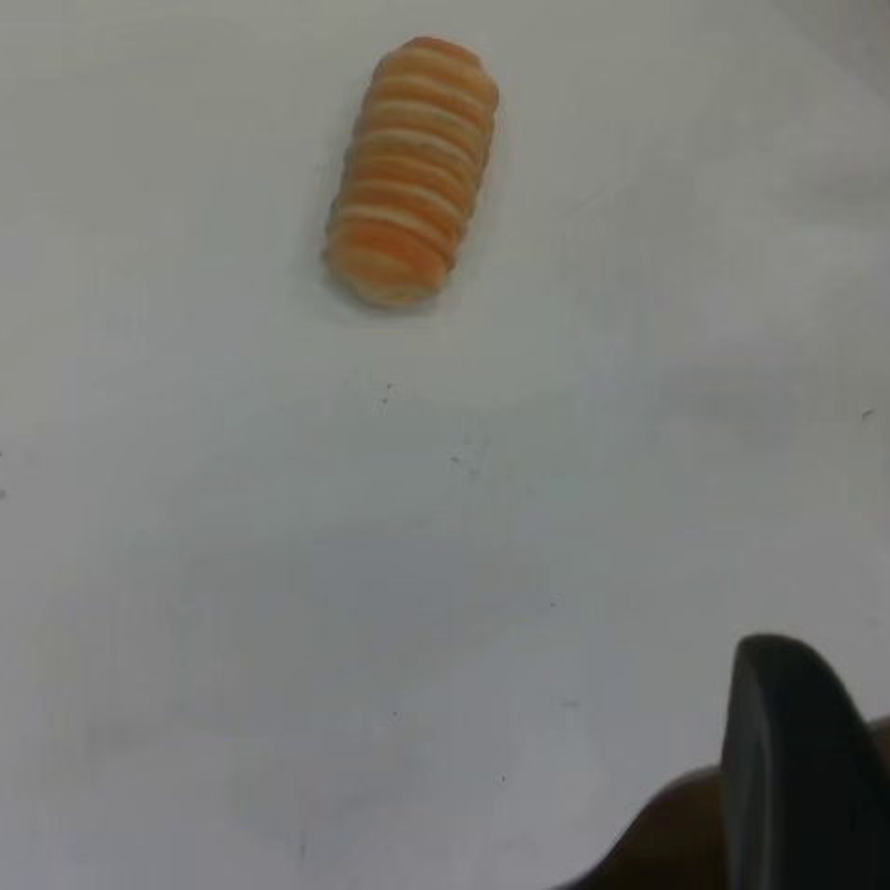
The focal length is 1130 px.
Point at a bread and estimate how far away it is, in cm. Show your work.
Location: (408, 171)
Edges: (345, 153), (477, 194)
Span in the image = sqrt((477 - 345)^2 + (194 - 153)^2) = 138 px
Real span ≈ 6.4 cm
Distance from the camera = focal length * real span / span in the image = 1130 * 6.4 / 138 = 52.4 cm
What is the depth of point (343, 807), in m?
0.411
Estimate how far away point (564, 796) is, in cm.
41.3
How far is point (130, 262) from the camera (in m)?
0.524
